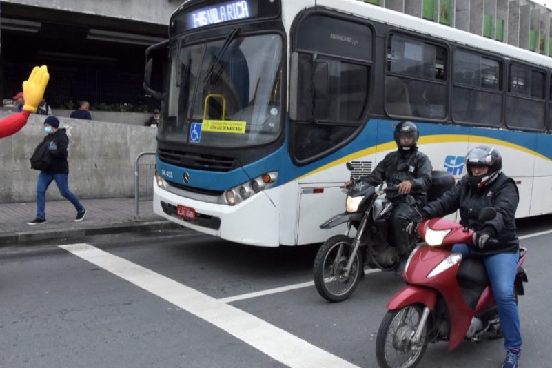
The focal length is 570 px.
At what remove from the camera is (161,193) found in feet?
24.9

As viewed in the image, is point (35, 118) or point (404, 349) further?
point (35, 118)

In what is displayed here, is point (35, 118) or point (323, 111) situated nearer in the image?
point (323, 111)

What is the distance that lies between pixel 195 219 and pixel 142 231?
10.6 ft

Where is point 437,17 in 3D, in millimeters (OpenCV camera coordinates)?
(6989, -7225, 25183)

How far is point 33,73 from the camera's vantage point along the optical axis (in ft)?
20.1

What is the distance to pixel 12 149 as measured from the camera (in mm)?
11668

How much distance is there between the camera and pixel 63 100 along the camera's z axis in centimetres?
1730

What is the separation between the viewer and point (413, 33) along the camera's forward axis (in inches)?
310

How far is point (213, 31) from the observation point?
702 cm

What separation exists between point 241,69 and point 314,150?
127 centimetres

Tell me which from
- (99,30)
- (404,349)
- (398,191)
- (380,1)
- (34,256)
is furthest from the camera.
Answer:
(380,1)

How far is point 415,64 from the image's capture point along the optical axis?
796cm

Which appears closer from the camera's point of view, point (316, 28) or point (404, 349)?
point (404, 349)

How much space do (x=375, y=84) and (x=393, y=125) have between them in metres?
0.64

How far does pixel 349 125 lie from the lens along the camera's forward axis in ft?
23.0

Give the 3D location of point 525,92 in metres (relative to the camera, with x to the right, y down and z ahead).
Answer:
(4.36, -1.60, 10.23)

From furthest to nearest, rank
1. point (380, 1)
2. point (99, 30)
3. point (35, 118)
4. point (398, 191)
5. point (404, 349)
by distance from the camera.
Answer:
point (380, 1) → point (99, 30) → point (35, 118) → point (398, 191) → point (404, 349)

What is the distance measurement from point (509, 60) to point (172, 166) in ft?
19.9

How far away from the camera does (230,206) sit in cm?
652

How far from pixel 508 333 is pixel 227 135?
365cm

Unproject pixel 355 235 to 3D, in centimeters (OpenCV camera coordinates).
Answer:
(83, 53, 602)

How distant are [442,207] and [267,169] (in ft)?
7.19
